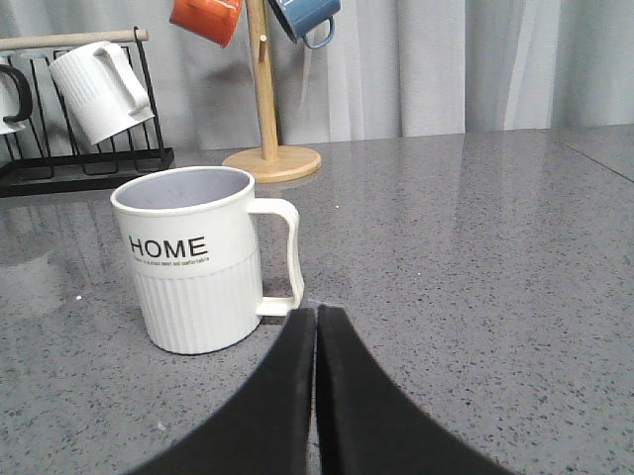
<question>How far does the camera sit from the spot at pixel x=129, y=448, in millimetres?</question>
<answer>approximately 230 millimetres</answer>
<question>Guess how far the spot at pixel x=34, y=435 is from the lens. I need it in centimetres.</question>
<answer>approximately 24.2 centimetres</answer>
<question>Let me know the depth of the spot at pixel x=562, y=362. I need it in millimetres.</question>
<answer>approximately 273 millimetres</answer>
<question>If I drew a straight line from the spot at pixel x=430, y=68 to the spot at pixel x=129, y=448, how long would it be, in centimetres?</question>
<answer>approximately 62.8 centimetres</answer>
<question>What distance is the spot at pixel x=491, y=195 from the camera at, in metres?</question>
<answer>approximately 0.511 metres</answer>
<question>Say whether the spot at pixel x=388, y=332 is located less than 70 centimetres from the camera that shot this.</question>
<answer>yes</answer>
